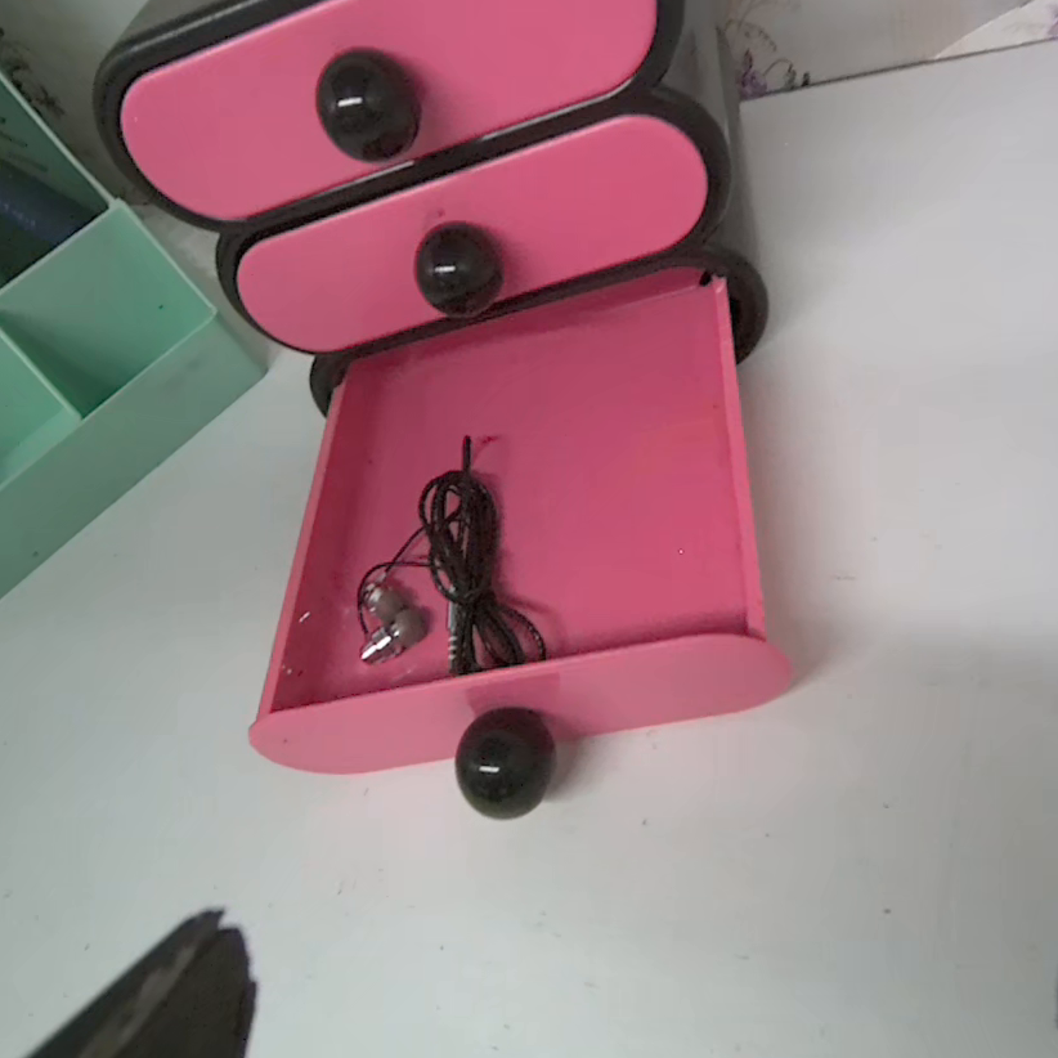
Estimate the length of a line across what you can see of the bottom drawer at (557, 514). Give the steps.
True size ≈ 17.1 cm
Opposite edges: (295, 558), (747, 483)
Size in pixels = sqrt((747 - 295)^2 + (558 - 483)^2) = 458 px
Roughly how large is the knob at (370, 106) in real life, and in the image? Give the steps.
True size ≈ 2.9 cm
Opposite edges: (317, 106), (418, 106)
Size in pixels = 418 - 317 = 101 px
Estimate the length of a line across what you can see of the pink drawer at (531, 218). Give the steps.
True size ≈ 18.1 cm
Opposite edges: (247, 314), (705, 161)
Size in pixels = sqrt((705 - 247)^2 + (314 - 161)^2) = 483 px
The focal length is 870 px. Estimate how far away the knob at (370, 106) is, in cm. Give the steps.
Distance from the camera = focal length * true size / size in pixels = 870 * 2.9 / 101 = 25.0 cm
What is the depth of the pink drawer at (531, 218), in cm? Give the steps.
Distance from the camera = focal length * true size / size in pixels = 870 * 18.1 / 483 = 32.6 cm
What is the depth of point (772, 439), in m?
0.338
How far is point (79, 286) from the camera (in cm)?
46.4
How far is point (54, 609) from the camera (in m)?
0.423
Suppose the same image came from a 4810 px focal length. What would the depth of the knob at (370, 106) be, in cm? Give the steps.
Distance from the camera = focal length * true size / size in pixels = 4810 * 2.9 / 101 = 138.1 cm
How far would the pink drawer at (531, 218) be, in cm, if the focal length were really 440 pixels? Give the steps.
Distance from the camera = focal length * true size / size in pixels = 440 * 18.1 / 483 = 16.5 cm
